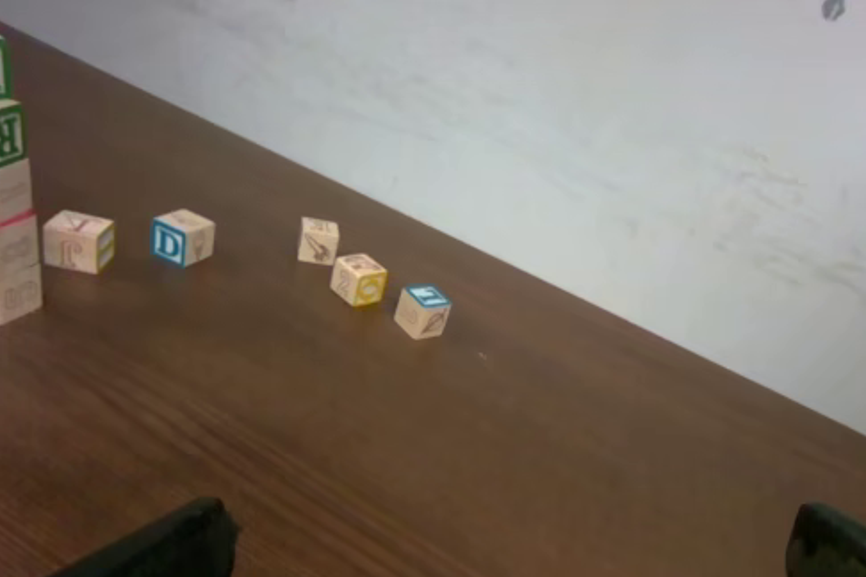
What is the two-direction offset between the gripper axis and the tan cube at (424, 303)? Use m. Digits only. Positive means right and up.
(-0.067, -0.106)
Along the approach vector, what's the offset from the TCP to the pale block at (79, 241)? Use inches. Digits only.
11.4
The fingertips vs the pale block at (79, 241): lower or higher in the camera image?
lower
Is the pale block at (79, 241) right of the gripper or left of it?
left
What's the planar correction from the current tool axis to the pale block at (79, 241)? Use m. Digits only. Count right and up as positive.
(-0.285, -0.040)
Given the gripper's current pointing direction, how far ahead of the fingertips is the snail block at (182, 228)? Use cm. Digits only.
33.9
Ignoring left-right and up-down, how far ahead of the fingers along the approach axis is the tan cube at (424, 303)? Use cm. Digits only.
34.1
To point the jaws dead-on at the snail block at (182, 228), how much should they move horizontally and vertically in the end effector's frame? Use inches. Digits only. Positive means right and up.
(-9.5, -1.8)
